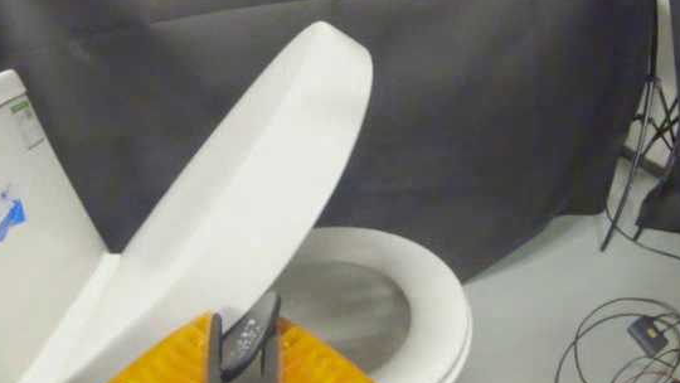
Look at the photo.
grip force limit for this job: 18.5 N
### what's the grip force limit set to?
18.5 N

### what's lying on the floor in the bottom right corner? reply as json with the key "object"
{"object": "coiled black cable"}

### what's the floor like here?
smooth and light grey

### How far is the floor at (533, 324) from me, looking through this camera in inches? A rough figure will do.
around 28 inches

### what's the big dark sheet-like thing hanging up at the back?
a black curtain or backdrop

### Checking: how far is pixel (30, 340) from my camera right now in inches? A rough figure will do.
around 13 inches

